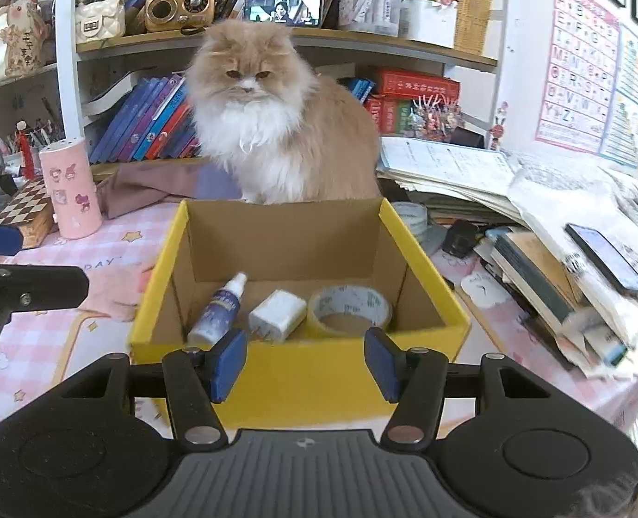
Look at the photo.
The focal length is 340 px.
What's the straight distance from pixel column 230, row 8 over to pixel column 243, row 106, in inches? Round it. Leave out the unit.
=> 13
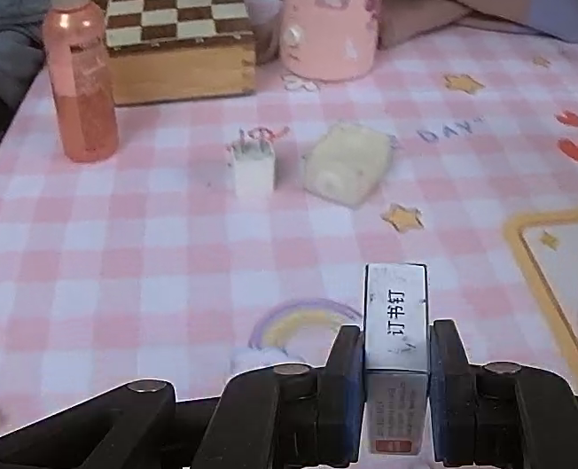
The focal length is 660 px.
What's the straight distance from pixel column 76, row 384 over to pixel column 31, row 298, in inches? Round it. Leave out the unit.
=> 3
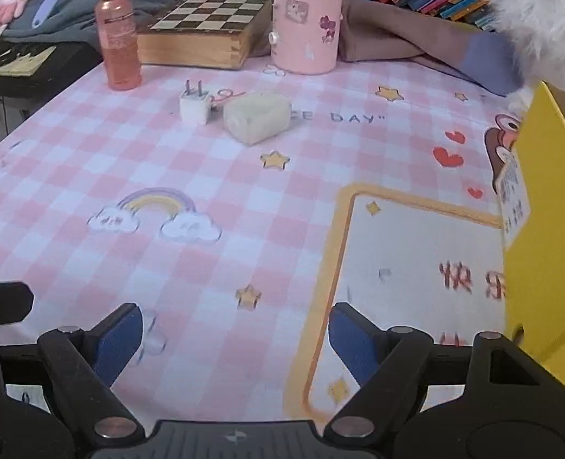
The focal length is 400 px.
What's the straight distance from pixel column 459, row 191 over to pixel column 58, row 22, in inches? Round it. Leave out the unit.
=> 23
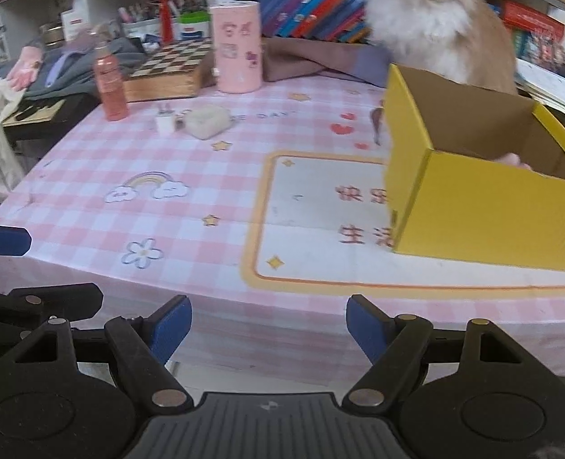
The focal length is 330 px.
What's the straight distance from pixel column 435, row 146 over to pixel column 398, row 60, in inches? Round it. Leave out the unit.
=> 8
